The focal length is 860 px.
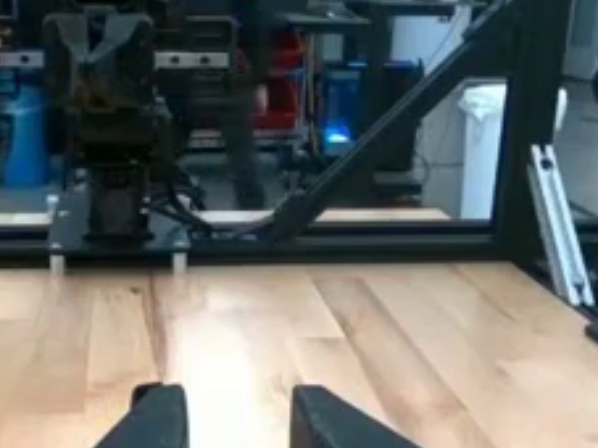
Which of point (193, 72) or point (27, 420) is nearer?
point (27, 420)

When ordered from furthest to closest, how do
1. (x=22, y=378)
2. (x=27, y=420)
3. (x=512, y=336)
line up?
(x=512, y=336)
(x=22, y=378)
(x=27, y=420)

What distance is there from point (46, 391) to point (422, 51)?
13.382 feet

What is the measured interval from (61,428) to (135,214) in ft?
1.00

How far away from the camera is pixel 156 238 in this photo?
75.5 centimetres

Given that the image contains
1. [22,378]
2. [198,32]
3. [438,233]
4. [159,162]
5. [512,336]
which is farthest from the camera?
[438,233]

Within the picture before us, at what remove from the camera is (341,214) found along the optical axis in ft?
2.89

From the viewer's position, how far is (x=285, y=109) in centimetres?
466.2

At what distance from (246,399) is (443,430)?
118 mm

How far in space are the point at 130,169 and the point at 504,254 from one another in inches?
13.82

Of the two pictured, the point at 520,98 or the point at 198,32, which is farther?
the point at 520,98

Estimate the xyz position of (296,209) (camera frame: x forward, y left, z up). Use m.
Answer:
(0.773, 0.005, 0.012)

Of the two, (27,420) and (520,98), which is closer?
(27,420)

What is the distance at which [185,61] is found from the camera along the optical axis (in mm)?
574

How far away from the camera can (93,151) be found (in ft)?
2.36

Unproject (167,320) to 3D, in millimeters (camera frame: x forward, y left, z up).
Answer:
(634, 100, -72)

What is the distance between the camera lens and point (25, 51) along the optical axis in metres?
0.60

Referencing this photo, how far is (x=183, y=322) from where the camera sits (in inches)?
25.02

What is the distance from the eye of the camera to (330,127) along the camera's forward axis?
4631 mm

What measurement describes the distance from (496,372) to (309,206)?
0.824 ft

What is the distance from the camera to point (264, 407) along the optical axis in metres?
0.51

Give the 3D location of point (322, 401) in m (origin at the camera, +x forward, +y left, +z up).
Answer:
(0.100, -0.002, -0.021)

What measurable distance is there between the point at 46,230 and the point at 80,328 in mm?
204
